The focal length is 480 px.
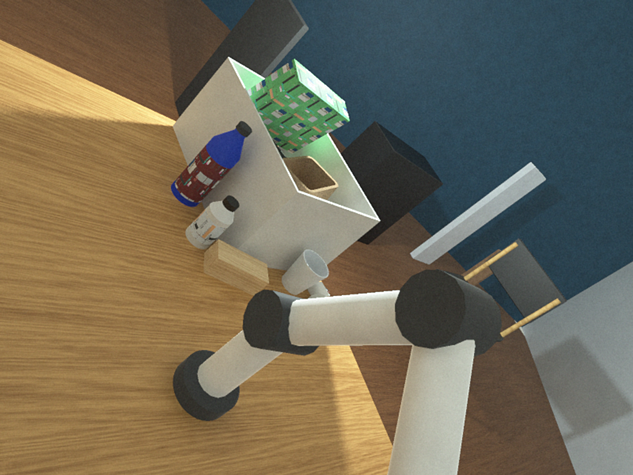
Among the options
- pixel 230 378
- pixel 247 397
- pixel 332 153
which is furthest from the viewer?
pixel 332 153

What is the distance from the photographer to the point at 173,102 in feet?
8.57

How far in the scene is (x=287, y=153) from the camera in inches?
51.40

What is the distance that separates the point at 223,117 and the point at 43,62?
0.36m

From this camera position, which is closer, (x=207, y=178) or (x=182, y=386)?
(x=182, y=386)

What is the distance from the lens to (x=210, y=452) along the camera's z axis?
66.3 cm

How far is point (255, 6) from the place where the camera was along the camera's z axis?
2.31 m

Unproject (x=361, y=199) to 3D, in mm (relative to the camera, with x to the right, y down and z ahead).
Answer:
(108, -90, 1134)

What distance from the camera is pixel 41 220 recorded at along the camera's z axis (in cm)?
70.1

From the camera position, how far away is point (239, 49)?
7.604 feet

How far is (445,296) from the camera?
1.457 ft

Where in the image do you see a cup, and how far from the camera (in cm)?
(303, 274), 102.2 cm

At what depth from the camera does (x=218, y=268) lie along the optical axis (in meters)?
0.89

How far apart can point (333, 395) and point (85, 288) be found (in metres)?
0.51

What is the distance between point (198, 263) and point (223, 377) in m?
0.29

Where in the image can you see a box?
[297,107]

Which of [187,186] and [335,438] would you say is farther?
[187,186]

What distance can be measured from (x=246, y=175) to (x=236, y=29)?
170.1 centimetres

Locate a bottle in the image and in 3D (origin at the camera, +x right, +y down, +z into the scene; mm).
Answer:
(212, 222), at (-195, -27, 889)

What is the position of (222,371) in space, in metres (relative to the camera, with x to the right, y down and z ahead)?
(-0.129, 0.185, 0.656)

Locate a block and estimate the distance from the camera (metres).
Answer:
(235, 267), 0.894 metres
